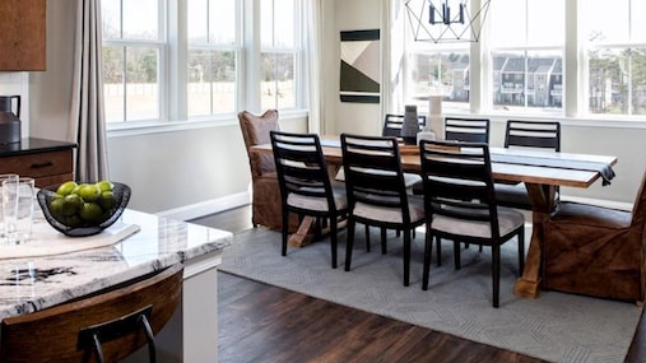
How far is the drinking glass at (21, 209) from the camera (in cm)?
171.8
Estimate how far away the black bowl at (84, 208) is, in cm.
176.1
